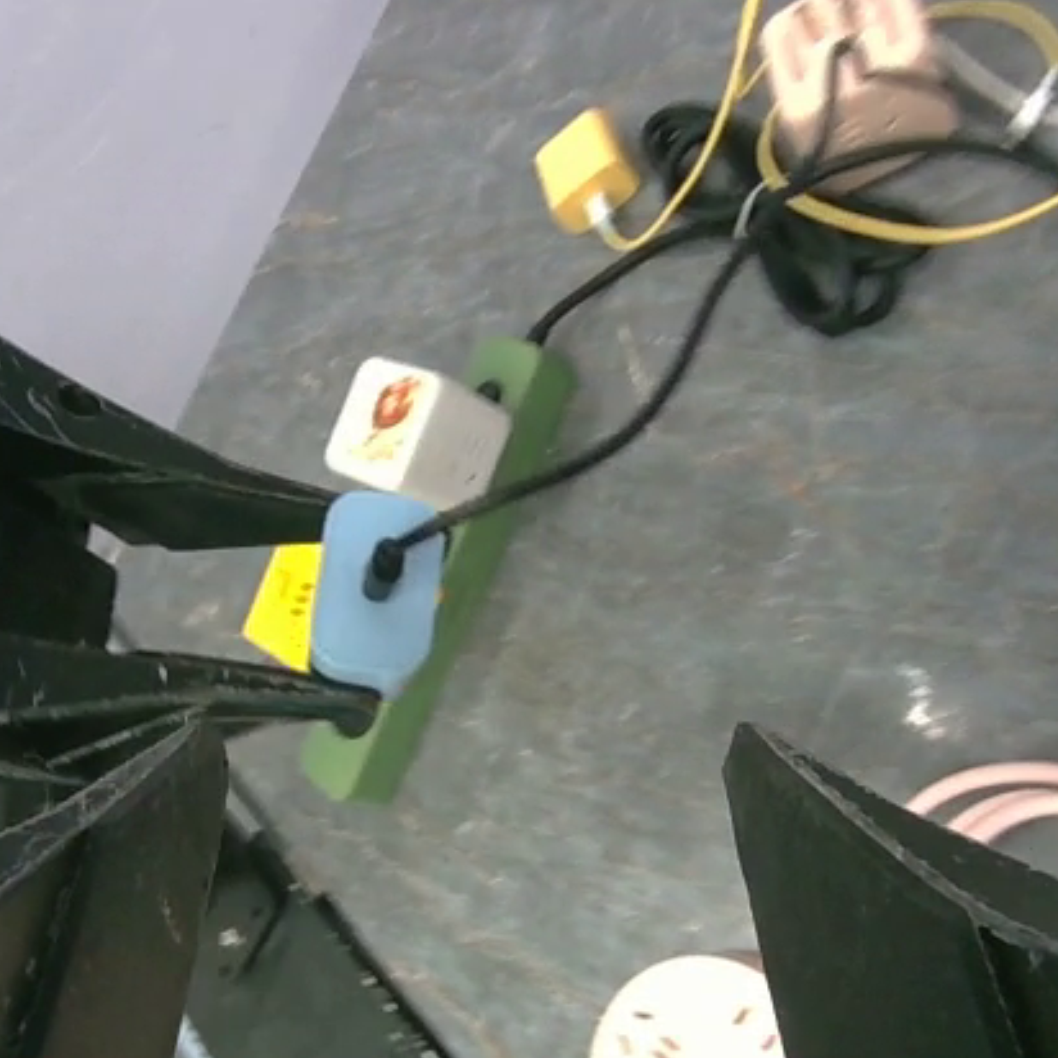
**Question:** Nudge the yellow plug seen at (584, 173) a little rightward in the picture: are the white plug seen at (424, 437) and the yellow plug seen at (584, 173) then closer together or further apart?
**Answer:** further apart

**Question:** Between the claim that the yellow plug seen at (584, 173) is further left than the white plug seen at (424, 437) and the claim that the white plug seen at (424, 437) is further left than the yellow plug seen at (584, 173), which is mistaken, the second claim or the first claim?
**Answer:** the first claim

